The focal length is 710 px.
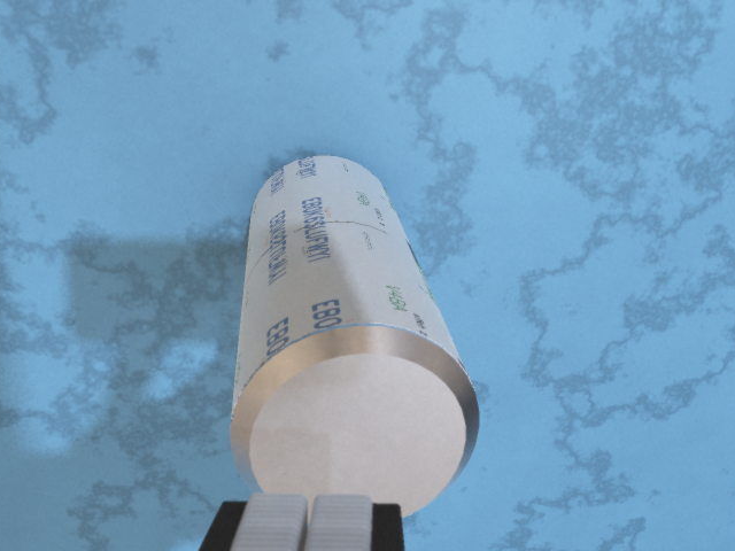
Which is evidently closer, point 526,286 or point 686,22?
point 686,22

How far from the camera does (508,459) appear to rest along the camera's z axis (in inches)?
12.88

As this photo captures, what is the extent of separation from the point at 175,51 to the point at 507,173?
12.6 centimetres

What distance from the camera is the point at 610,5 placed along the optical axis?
246 millimetres

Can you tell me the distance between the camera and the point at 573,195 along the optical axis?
0.28 metres

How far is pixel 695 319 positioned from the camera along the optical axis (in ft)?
1.00

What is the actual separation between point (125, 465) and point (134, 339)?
0.06 metres

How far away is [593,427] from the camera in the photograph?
0.33m

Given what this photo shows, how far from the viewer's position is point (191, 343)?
0.928 feet

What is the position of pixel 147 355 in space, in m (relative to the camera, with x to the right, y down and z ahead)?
(-0.087, 0.032, 0.283)

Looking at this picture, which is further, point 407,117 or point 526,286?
point 526,286

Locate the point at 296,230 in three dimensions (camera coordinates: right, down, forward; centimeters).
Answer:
(-1.9, -1.2, 19.2)

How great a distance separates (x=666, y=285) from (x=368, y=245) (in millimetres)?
174

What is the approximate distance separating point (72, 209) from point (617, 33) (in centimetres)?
20.4

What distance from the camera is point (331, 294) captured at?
15.2 cm

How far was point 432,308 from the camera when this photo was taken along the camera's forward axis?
165 mm
